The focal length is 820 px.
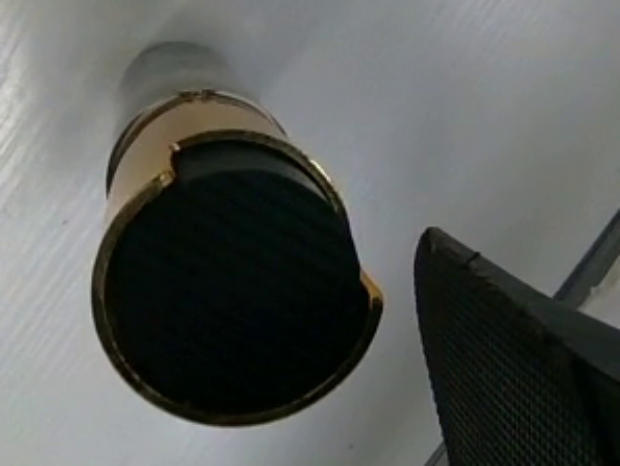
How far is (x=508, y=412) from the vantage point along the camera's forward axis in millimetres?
107

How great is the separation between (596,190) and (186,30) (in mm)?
166

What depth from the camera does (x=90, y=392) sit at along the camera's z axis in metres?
0.305

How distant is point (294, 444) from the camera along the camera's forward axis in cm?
33.0

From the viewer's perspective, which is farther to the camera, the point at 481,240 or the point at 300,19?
the point at 481,240

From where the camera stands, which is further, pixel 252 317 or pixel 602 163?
pixel 602 163

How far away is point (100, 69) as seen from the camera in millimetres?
269

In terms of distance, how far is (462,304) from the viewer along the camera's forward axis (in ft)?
0.404

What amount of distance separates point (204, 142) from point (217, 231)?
0.017 metres

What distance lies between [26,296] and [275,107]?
113 mm

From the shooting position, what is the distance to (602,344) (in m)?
0.099

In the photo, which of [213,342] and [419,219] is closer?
[213,342]

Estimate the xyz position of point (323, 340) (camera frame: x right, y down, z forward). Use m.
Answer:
(0.002, 0.016, 0.124)

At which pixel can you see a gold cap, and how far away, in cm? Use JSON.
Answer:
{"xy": [231, 290], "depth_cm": 11.9}

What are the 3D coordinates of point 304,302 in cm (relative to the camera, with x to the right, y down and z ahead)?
(-0.1, 1.0, 12.2)

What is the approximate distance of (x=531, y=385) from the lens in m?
0.099

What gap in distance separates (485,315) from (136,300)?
0.157 feet

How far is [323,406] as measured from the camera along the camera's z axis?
0.328 meters
